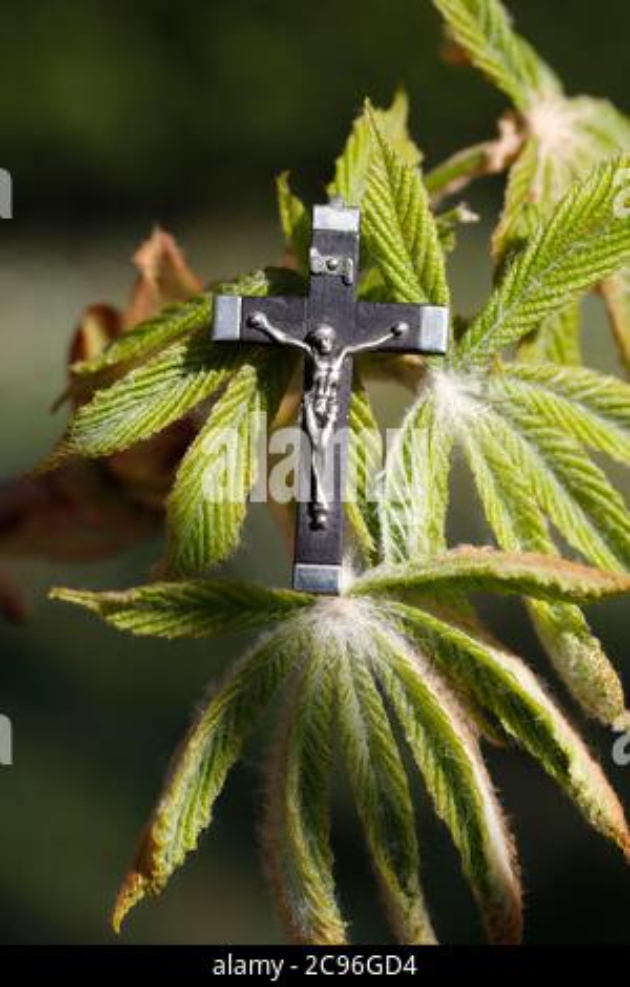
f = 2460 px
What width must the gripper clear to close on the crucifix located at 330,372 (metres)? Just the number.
0.030
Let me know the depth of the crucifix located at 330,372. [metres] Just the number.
0.322
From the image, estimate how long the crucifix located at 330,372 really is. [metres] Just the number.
0.051
